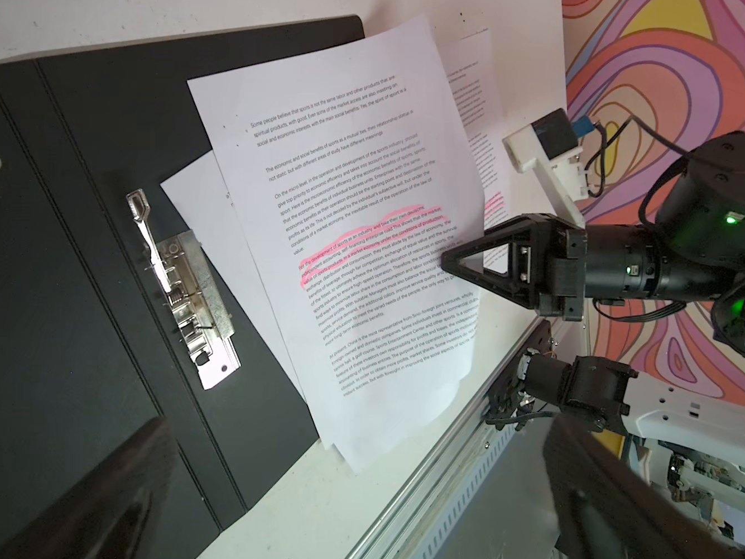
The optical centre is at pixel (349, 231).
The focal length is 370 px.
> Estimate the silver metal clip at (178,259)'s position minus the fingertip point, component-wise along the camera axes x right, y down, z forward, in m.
(-0.110, -0.034, 0.142)
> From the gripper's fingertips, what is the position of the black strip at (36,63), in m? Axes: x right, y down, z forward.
(-0.157, -0.128, 0.091)
